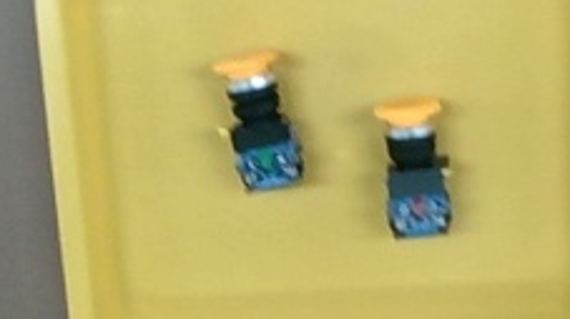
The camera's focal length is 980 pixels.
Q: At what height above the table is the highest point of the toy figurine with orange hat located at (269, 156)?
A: 2.7 centimetres
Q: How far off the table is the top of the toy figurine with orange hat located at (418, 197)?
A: 2.6 centimetres
